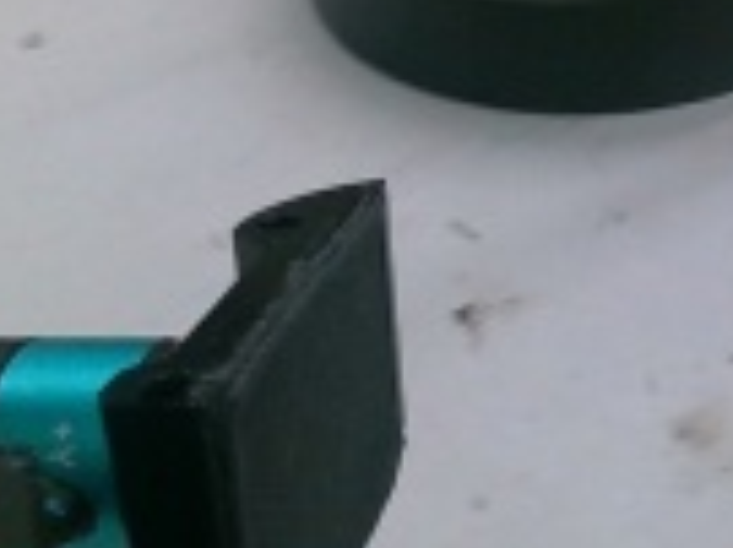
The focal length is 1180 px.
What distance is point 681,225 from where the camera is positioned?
0.789ft

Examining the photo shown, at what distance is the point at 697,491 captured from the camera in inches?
7.54

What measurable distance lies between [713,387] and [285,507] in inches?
5.44

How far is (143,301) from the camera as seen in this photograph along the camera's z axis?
248mm

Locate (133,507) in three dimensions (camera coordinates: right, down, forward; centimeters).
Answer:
(-1.4, 1.5, 8.1)

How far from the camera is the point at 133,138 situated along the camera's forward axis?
29.1 centimetres

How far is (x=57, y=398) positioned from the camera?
0.290 ft

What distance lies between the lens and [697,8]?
25.3 cm

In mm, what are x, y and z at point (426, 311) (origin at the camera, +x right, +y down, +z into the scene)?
(12, 7, 234)

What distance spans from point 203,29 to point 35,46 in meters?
0.041

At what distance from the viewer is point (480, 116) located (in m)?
0.278

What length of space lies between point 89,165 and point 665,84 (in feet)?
0.428

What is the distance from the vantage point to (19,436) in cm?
8.9

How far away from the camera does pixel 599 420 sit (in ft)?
0.676

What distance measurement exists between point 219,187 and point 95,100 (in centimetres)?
5.0

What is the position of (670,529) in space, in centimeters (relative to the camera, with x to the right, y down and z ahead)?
(4.9, 4.2, 18.8)
